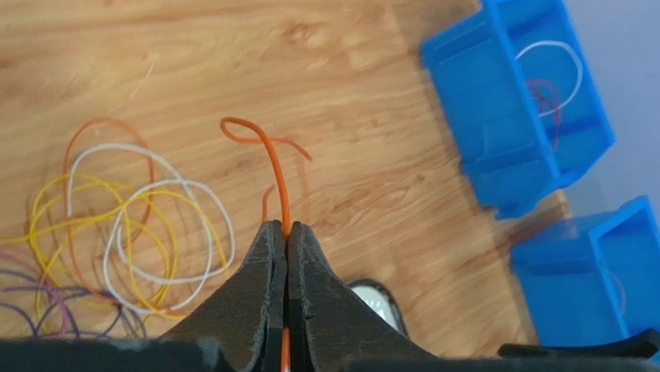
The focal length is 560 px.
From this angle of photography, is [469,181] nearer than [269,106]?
No

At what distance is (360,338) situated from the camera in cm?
7.8

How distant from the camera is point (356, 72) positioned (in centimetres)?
60.7

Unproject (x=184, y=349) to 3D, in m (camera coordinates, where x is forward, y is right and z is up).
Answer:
(0.033, -0.009, -0.010)

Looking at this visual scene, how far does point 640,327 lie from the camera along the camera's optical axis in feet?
2.44

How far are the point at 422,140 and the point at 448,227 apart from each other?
102 mm

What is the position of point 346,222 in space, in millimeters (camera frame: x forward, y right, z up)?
(560, 15, -36)

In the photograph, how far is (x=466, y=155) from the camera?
67.9 centimetres

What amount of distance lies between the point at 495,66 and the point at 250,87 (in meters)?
0.27

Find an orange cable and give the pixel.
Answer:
(279, 181)

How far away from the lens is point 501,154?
633 mm

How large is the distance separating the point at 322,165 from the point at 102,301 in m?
0.24

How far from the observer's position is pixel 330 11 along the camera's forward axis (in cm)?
60.0

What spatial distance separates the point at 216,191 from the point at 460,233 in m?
0.31

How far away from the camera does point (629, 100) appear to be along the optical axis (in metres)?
0.77

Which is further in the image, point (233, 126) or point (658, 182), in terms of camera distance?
point (658, 182)

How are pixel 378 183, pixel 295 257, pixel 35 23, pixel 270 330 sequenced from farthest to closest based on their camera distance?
pixel 378 183 > pixel 35 23 > pixel 295 257 > pixel 270 330

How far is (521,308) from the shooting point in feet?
2.30
